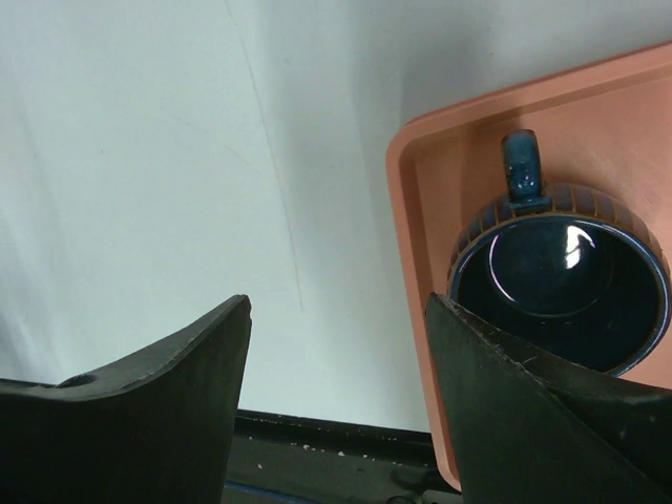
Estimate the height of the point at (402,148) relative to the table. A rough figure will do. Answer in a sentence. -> Measured up from the table, the point at (402,148) is at 0.04m.
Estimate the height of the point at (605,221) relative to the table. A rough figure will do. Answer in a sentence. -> Relative to the table, the height of the point at (605,221) is 0.08m.
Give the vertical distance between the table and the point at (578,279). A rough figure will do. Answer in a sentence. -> Measured up from the table, the point at (578,279) is at 0.03m.
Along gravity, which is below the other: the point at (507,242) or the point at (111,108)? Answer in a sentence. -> The one that's lower is the point at (111,108).
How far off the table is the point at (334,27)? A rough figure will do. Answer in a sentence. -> Measured up from the table, the point at (334,27) is at 0.00m.
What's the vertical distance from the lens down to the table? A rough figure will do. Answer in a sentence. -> The camera is 0.24m above the table.
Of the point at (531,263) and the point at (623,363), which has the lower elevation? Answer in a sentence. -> The one that's lower is the point at (531,263).
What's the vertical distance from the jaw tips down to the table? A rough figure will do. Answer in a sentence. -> The fingertips are 0.12m off the table.
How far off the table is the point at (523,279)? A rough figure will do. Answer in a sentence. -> The point at (523,279) is 0.03m above the table.
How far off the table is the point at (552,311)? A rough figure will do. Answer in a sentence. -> The point at (552,311) is 0.03m above the table.
